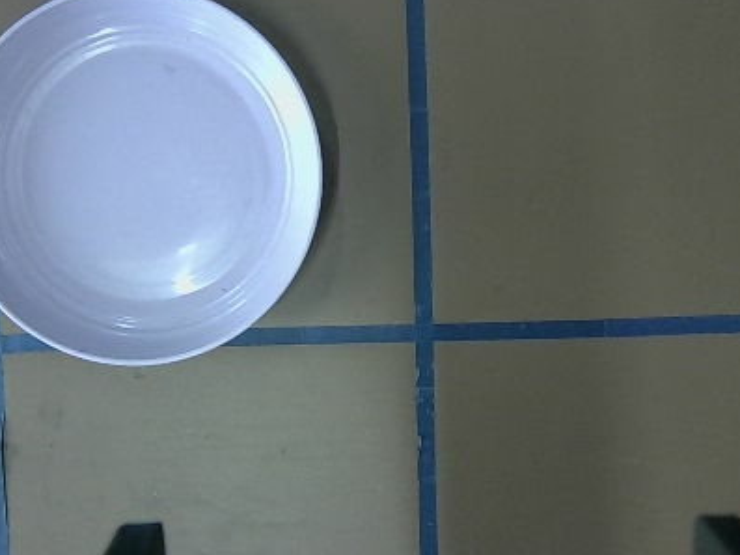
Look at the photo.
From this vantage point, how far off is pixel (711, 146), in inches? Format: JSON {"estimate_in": 18.2}
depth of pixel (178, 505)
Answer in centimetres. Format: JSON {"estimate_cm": 49.3}
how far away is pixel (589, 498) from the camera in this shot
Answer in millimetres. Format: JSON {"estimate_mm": 485}
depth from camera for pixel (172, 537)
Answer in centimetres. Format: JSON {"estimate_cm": 49.5}
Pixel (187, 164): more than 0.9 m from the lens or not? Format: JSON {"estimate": false}
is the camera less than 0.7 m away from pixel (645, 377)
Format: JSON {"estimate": true}
